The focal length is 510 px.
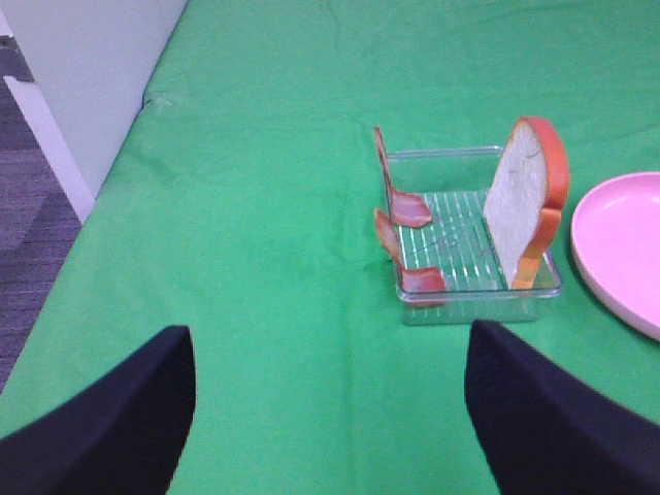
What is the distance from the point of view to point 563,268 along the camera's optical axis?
48.8 cm

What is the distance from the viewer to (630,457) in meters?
0.066

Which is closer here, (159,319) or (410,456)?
(410,456)

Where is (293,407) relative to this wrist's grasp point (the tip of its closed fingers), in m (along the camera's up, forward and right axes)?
(-0.112, 0.282, -0.027)

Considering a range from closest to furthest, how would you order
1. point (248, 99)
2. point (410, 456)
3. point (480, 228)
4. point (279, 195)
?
point (410, 456) < point (480, 228) < point (279, 195) < point (248, 99)

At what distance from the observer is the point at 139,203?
58.0cm

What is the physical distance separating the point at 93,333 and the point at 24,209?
42.32 inches

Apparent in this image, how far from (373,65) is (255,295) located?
45.4 cm

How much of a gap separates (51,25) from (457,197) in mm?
457

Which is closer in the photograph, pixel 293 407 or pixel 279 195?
pixel 293 407

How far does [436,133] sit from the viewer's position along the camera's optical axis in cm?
65.1

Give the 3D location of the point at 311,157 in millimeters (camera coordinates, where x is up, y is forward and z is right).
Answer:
(84, 627, -20)

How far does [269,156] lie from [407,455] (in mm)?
385

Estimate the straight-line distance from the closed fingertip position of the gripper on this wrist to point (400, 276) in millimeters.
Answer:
314

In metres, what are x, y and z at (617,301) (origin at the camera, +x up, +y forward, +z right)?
(-0.064, 0.431, 0.242)

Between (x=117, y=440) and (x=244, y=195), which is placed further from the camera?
(x=244, y=195)

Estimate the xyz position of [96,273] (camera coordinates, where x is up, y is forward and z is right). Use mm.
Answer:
(-49, 509, -230)

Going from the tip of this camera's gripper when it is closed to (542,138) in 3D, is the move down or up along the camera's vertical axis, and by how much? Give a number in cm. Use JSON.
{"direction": "up", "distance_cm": 10.1}

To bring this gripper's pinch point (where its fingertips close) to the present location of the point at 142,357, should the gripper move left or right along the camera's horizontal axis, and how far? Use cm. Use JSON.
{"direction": "left", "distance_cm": 3.6}

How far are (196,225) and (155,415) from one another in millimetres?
470

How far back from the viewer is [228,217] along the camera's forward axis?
0.558 m

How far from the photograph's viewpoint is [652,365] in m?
0.415

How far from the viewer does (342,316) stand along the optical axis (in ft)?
1.513

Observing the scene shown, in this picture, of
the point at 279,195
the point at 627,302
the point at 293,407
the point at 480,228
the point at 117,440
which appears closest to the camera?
the point at 117,440

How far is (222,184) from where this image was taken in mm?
598

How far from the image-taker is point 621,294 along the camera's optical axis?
1.490 ft

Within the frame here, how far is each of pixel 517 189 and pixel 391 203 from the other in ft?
0.434
